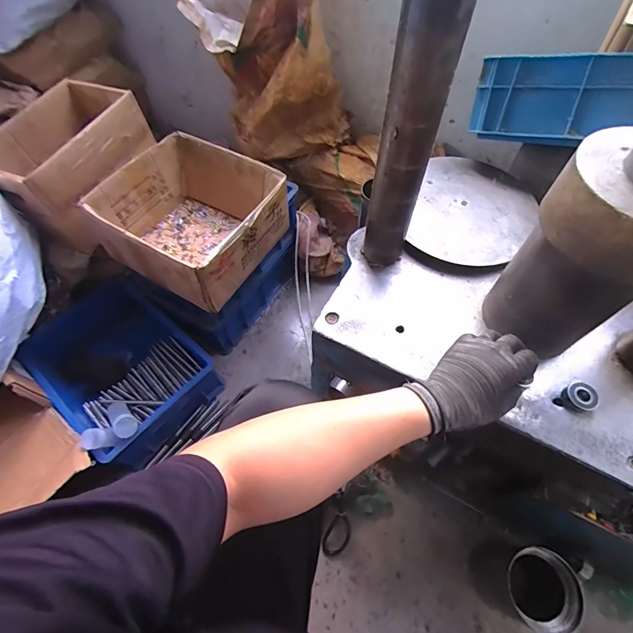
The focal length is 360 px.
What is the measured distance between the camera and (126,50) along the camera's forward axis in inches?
51.45

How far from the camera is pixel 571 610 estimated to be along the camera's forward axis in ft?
1.97

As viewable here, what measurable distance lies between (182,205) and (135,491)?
73.3 centimetres

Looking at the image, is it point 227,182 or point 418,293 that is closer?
point 418,293

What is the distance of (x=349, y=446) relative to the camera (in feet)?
1.27

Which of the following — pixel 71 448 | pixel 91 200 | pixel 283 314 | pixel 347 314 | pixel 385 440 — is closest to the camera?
pixel 385 440

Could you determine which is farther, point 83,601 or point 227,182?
point 227,182

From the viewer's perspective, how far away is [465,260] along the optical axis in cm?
59.1

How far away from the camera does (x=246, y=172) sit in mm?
785

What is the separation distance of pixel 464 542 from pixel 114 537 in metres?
0.77

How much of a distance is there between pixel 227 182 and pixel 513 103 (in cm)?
58.6

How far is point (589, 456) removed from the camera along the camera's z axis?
17.57 inches

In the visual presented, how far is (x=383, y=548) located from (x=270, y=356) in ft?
1.72

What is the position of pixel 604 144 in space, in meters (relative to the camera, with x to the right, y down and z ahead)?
(0.281, -0.168, 0.353)

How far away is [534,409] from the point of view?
0.48 m

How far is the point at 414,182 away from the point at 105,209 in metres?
0.60

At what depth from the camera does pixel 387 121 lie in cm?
41.4

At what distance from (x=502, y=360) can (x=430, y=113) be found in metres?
0.29

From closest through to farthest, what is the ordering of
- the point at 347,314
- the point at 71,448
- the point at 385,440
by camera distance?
the point at 385,440, the point at 347,314, the point at 71,448

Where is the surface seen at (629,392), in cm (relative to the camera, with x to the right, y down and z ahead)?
(42.1, 10.3, 48.5)

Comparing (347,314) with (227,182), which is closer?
(347,314)

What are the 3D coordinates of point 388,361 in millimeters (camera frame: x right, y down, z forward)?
(102, 63, 512)

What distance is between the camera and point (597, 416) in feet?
1.55
